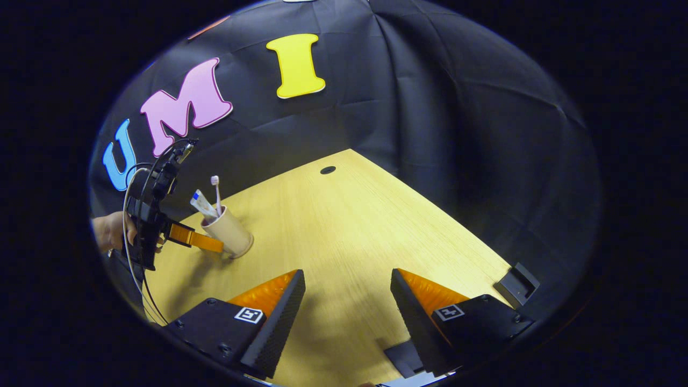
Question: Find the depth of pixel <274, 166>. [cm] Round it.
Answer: Maybe 62cm.

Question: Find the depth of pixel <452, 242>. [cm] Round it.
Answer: Maybe 23cm.

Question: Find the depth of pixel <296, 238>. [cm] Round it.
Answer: Maybe 34cm.

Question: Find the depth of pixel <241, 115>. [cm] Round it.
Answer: Maybe 44cm.

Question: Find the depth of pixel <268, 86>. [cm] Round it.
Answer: Maybe 41cm.

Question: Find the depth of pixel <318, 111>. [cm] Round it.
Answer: Maybe 55cm.

